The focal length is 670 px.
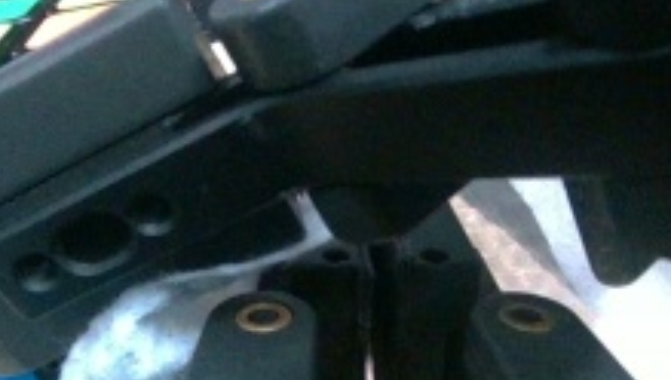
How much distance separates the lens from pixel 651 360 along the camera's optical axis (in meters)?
0.21

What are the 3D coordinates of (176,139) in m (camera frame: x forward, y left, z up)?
(0.045, 0.011, 0.003)

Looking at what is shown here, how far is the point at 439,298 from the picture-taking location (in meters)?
0.08

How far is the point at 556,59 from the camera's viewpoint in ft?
0.10

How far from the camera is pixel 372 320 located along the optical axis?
9.8 centimetres

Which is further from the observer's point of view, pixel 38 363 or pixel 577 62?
pixel 38 363

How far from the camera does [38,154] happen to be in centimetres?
4.5

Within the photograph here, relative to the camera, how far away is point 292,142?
43mm

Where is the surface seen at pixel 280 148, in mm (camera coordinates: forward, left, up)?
(44, 4, 3)

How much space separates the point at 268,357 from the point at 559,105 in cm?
5.0

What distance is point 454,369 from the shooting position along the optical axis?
8.7cm

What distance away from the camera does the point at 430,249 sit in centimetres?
8.9

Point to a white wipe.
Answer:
[151,329]

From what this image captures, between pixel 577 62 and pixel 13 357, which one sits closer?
pixel 577 62

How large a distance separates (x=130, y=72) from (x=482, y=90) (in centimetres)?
2.4

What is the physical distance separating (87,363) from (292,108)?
0.05 metres
